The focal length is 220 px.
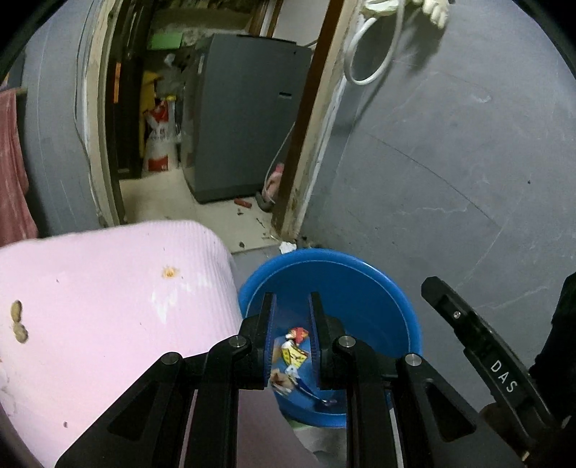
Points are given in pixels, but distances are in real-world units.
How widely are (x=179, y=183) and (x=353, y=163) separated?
1.016 meters

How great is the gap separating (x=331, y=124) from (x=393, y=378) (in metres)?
0.770

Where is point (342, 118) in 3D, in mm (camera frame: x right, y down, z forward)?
(184, -431, 669)

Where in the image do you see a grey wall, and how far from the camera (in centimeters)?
(450,162), 43.4 centimeters

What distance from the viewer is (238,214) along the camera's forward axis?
1092 mm

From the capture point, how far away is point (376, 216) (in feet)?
2.289

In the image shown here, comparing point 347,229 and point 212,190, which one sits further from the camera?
point 212,190

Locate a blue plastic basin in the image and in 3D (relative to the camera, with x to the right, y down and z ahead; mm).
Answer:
(346, 281), at (99, 68, 373)

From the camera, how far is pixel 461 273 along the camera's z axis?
17.83 inches

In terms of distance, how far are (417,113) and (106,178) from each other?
36.20 inches

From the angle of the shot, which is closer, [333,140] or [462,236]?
[462,236]

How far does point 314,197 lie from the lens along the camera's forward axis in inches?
34.69

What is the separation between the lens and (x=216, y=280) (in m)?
0.177

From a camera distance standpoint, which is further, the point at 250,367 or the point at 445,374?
the point at 445,374

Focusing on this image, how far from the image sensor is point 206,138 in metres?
0.843

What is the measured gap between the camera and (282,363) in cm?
44.2

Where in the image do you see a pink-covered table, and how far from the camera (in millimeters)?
(108, 288), 133 millimeters

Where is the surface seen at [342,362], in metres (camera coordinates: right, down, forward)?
(0.019, 0.043, 0.070)

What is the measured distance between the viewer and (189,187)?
1152mm

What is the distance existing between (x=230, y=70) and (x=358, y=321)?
0.971 m

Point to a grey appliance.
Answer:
(245,119)
